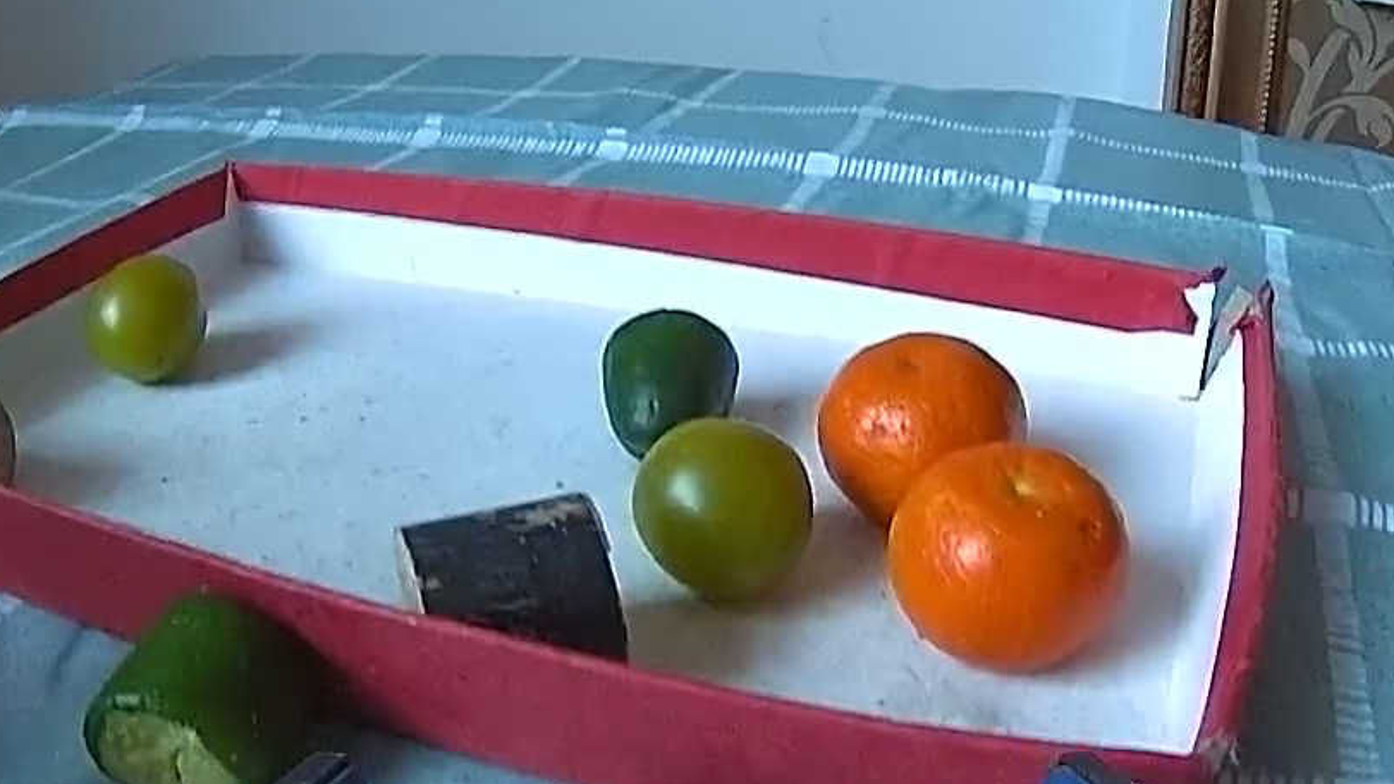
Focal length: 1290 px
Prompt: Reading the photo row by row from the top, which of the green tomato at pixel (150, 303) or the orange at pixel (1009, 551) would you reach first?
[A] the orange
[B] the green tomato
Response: [B] the green tomato

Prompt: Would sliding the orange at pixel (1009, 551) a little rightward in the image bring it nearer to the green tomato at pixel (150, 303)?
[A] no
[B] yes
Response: [A] no

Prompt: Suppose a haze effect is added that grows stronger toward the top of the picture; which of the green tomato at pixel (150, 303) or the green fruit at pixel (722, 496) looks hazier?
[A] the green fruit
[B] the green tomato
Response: [B] the green tomato

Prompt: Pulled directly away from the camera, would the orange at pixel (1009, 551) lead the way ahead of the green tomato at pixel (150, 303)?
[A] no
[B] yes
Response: [A] no

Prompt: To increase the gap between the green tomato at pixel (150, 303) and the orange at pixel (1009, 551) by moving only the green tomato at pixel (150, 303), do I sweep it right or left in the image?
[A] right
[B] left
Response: [B] left

